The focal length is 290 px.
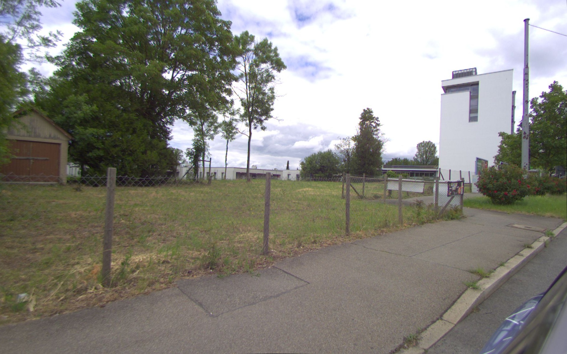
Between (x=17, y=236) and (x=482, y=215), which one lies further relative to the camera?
(x=482, y=215)

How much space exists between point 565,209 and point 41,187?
22571 mm

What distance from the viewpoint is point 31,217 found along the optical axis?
6475 mm

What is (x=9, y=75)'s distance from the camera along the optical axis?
588 cm

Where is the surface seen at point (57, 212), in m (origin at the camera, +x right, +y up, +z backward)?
(-5.56, -0.95, -7.33)

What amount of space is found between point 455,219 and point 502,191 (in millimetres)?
6520

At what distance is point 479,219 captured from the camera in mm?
9624

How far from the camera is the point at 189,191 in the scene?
14999 millimetres

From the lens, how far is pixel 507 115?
205 feet

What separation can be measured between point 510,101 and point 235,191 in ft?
232

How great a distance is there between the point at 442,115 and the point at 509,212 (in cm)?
6709

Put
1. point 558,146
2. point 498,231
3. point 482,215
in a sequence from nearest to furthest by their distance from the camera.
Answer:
point 498,231 < point 482,215 < point 558,146

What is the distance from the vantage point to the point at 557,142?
21.1 meters

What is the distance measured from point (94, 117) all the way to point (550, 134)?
31258mm

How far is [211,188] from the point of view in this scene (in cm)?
1768

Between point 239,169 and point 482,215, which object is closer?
point 482,215

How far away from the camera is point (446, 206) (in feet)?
35.4

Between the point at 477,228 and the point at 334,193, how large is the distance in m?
8.19

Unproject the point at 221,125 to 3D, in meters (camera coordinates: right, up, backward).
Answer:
(-6.75, 5.40, -33.96)

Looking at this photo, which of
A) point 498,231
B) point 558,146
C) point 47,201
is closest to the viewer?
point 498,231

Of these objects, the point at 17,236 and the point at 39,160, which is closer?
the point at 17,236

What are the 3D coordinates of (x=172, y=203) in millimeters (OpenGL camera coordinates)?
(-3891, -1040, -10593)

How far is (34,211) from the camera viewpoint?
7186 mm
